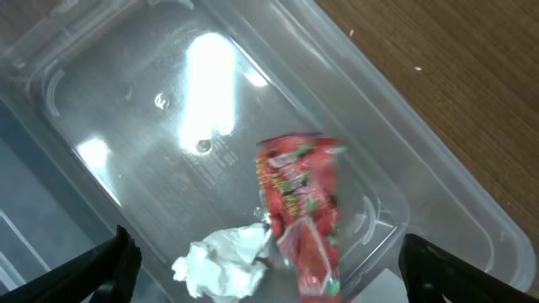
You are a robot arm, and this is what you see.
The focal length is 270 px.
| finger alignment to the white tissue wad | 2.9 cm to the left; 7.1 cm down. |
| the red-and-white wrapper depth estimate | 18.3 cm. |
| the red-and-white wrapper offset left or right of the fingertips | 2.0 cm to the right. |
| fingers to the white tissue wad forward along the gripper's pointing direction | 5.5 cm. |
